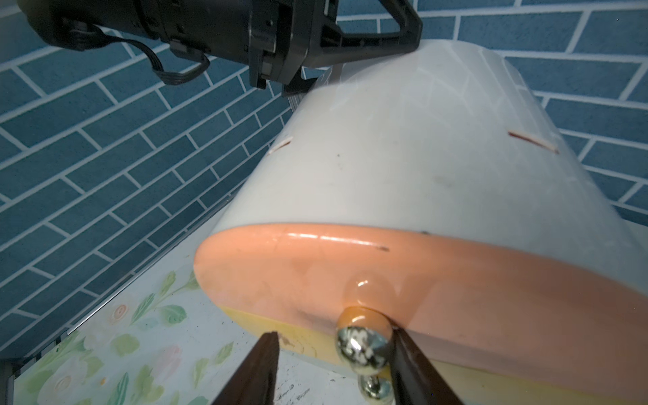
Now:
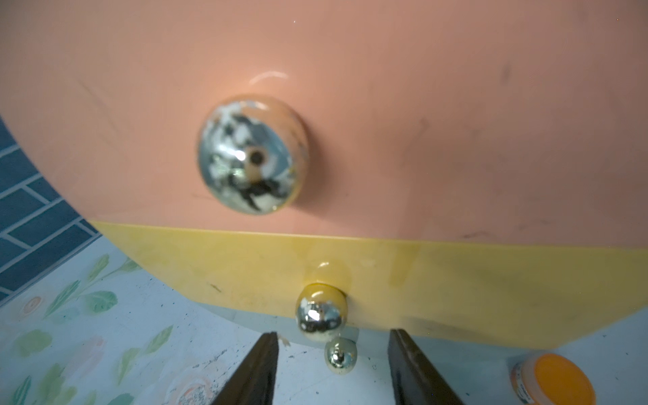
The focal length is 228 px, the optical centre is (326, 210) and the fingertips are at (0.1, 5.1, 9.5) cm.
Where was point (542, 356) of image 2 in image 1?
out of view
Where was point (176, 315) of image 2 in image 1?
[235, 333]
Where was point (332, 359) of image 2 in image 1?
[366, 387]
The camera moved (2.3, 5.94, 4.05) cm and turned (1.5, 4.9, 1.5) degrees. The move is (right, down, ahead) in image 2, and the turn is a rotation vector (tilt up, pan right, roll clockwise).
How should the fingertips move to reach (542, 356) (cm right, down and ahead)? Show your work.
Match in image 1: out of view, so can't triangulate
Estimated depth ≈ 16.1 cm
Right of the camera ≈ 15.3 cm
Down from the camera ≈ 9.7 cm
Offset = (right, down, depth) − fingertips = (15.3, 9.7, 16.1) − (0.1, 5.1, 9.5) = (15.2, 4.6, 6.6) cm
Is that point where the fingertips would close? no
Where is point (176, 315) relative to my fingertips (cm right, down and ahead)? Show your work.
Match in image 1: (235, 333)
Lens distortion: small
Without the rotation = (235, 333) rotated by (-1.5, -4.9, -1.5) degrees = (214, 349)
Parallax in x = 214 − 176 = 38 px
Pixels from centre = 214 − 326 = -112 px
Depth = (focal length × move right − pixels from centre × move ahead) ÷ parallax = (228 × 2.3 − (-112) × 4.05) ÷ 38 = (524.4 − (-453.6)) ÷ 38 = 978 ÷ 38 = 25.7 cm
Right of the camera ≈ -17.1 cm
Down from the camera ≈ 11.1 cm
Offset = (right, down, depth) − fingertips = (-17.1, 11.1, 25.7) − (0.1, 5.1, 9.5) = (-17.2, 6.0, 16.2) cm
Is that point where the fingertips would close? no
